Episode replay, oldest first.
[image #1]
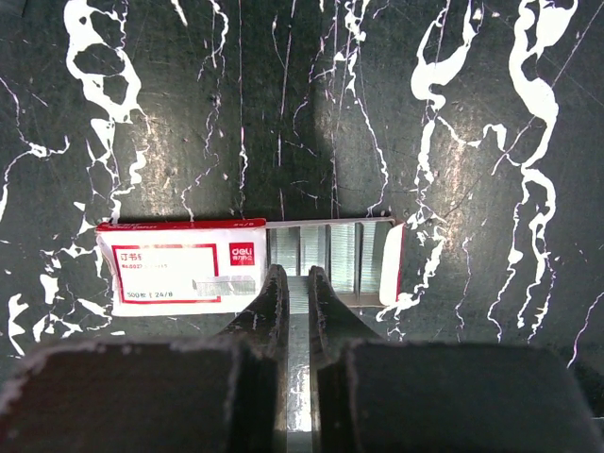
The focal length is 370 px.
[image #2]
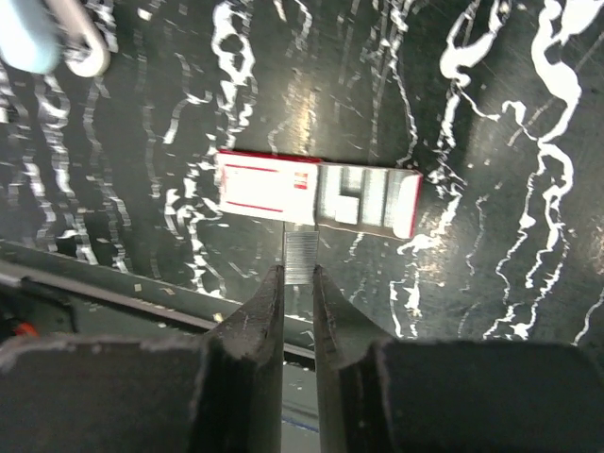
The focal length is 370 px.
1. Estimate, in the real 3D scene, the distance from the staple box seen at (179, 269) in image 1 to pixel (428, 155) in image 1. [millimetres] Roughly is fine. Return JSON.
{"estimate_mm": 115}
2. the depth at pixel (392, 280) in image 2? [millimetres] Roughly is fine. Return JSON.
{"estimate_mm": 238}
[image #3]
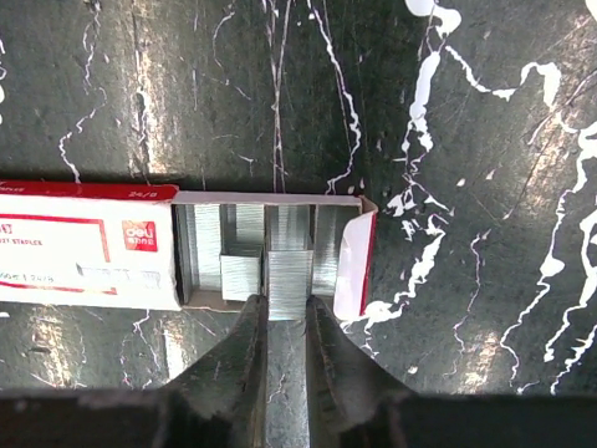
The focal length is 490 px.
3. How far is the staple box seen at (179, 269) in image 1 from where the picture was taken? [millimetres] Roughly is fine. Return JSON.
{"estimate_mm": 153}
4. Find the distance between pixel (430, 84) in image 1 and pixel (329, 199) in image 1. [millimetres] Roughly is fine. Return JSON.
{"estimate_mm": 62}
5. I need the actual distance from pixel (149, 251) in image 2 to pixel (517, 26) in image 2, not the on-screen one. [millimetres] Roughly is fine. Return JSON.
{"estimate_mm": 283}
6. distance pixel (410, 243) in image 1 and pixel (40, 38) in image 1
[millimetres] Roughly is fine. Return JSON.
{"estimate_mm": 167}
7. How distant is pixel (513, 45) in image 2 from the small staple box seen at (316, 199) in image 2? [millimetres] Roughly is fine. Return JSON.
{"estimate_mm": 126}
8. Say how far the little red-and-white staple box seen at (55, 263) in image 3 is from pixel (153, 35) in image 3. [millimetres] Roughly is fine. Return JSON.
{"estimate_mm": 74}
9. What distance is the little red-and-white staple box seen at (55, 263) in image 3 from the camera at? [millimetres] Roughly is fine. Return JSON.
{"estimate_mm": 149}
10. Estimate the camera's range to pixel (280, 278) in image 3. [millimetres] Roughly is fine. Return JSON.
{"estimate_mm": 151}
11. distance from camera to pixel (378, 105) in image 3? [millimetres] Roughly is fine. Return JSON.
{"estimate_mm": 133}
